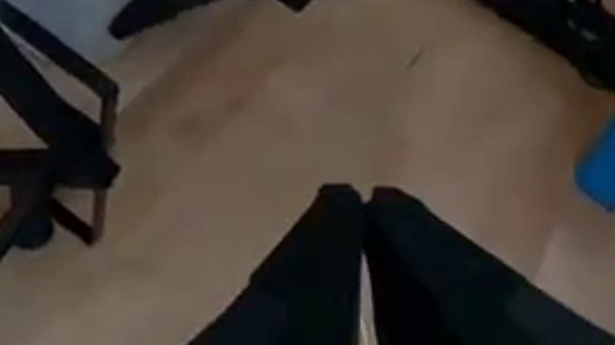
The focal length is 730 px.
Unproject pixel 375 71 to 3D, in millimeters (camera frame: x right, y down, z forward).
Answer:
(58, -89, 630)

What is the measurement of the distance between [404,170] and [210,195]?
0.16 m

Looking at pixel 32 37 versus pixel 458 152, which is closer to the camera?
pixel 32 37

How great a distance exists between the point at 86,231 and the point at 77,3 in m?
0.18

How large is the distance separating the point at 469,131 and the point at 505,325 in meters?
0.57

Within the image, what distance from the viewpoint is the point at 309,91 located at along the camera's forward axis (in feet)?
1.97

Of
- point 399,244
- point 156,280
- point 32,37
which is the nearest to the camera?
point 399,244

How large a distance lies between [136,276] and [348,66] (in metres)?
0.26

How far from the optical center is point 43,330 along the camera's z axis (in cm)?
46.0

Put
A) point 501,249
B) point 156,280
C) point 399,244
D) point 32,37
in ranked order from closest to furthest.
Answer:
point 399,244
point 32,37
point 156,280
point 501,249

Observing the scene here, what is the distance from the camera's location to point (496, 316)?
0.224 ft

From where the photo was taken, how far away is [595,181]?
613 millimetres

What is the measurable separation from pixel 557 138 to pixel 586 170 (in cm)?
4.5

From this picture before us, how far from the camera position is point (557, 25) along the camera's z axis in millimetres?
684

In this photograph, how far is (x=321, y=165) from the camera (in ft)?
1.87

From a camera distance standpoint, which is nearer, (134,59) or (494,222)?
(134,59)

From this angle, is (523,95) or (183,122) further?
(523,95)

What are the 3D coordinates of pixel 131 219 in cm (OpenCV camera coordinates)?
(-12.2, 3.2, 50.8)

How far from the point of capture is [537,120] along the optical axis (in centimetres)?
65.3

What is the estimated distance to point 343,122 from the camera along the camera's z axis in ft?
1.95

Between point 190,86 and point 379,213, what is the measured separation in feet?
1.62

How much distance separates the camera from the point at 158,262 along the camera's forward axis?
50.0 cm

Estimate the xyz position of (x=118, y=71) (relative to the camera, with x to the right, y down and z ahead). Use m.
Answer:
(-0.102, -0.055, 0.387)
